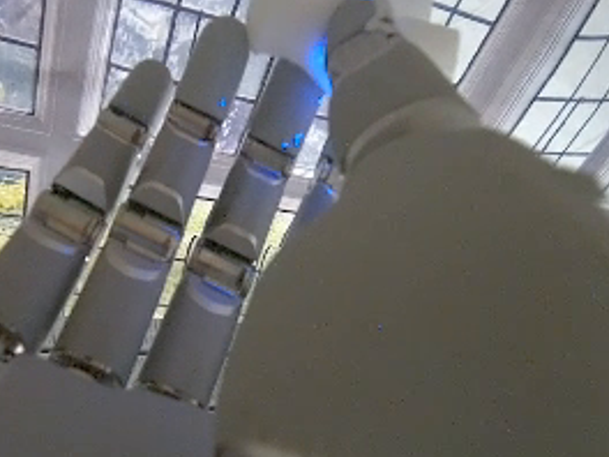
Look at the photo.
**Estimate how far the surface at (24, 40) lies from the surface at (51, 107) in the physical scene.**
0.067 m

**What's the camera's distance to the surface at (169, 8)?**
0.488 m

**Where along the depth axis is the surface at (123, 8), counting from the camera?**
0.472 m

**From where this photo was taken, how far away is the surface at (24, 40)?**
0.457 m

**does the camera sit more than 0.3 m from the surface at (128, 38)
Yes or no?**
yes

